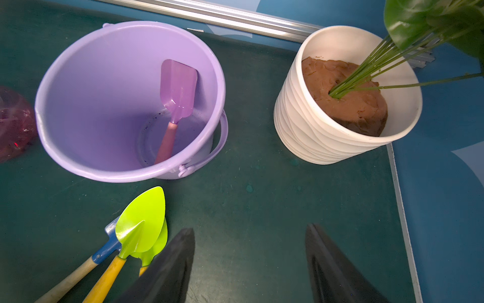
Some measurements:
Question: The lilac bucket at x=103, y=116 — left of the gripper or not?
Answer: Yes.

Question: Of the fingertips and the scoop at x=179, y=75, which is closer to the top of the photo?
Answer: The scoop at x=179, y=75 is nearer the top of the photo than the fingertips.

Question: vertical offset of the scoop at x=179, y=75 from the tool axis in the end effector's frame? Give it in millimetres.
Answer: You'd move 56 millimetres up.

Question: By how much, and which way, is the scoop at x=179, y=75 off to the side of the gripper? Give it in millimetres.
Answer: About 114 millimetres left.

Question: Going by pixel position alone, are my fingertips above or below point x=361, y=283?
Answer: In the picture, the fingertips are above point x=361, y=283.

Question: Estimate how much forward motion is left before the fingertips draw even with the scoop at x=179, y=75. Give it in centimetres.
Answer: 24.3 centimetres more.

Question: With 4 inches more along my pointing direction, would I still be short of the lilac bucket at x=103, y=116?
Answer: Yes.

